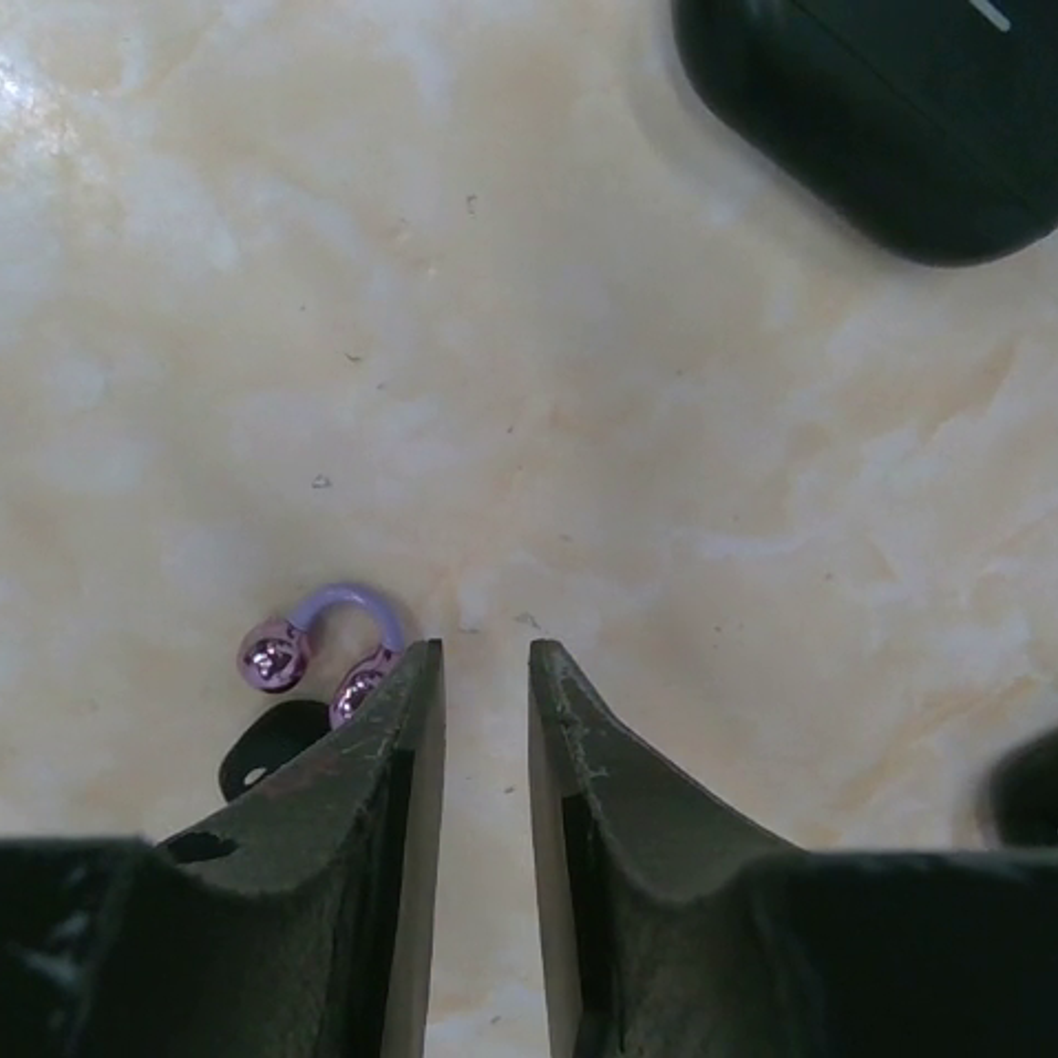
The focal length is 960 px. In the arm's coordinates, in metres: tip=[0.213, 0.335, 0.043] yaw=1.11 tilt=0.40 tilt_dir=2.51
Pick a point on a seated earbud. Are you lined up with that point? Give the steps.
Seated earbud: at (272, 657)
Going straight down, the gripper lands at: (477, 577)
Error right in the image: about -0.038 m
Error up in the image: about -0.016 m
Image right, in the arm's axes = (cos(yaw), sin(yaw)) = (cos(1.11), sin(1.11)) = (0.445, 0.896)
Image up, in the arm's axes = (-sin(yaw), cos(yaw)) = (-0.896, 0.445)
Move = error right * image right + error up * image up = -0.038 * (0.445, 0.896) + (-0.016) * (-0.896, 0.445) = (-0.003, -0.041) m
Goal = tip + move = (0.213, 0.335) + (-0.003, -0.041) = (0.210, 0.294) m
Distance to move = sqrt((-0.003)^2 + (-0.041)^2) = 0.041 m
Lined up (within 0.02 m)? 0.041 >= 0.02, so no
